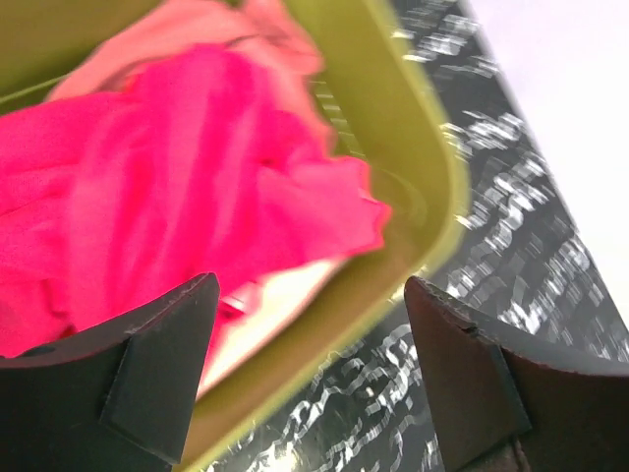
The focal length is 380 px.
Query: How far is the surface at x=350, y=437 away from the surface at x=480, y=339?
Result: My estimate is 395 millimetres.
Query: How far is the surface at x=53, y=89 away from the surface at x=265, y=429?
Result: My estimate is 354 millimetres.
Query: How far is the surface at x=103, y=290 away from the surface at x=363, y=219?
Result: My estimate is 173 millimetres.
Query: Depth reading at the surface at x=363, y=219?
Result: The camera is 276 millimetres from the surface at x=363, y=219.
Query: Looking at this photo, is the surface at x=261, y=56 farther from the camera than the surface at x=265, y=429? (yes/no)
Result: no
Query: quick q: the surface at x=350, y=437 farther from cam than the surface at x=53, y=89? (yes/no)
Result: yes
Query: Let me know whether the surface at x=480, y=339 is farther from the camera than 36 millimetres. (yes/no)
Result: yes
